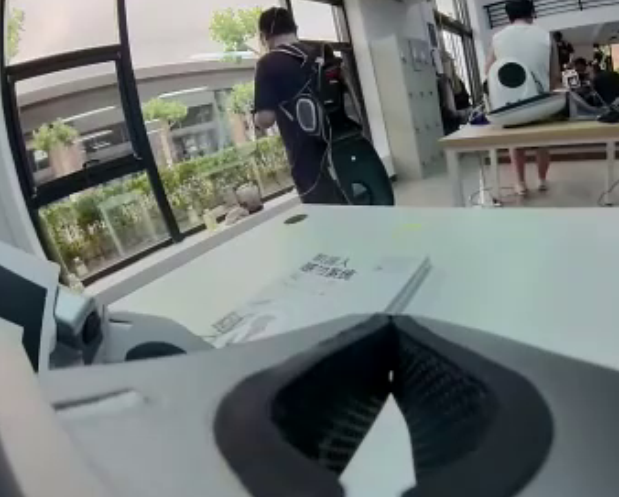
**Of point (471, 318) and point (152, 206), which is a longer way from the camera?**
point (152, 206)

**Range to point (158, 66) in feet?**
6.5 ft

**Point (310, 22) vs point (200, 241), which is nearer the lens?**
point (200, 241)

**In this picture, how far from the camera is point (447, 241) in feet?**
1.2 ft

**Depth to point (308, 125), please. Report lengths in feet.**
4.0 ft

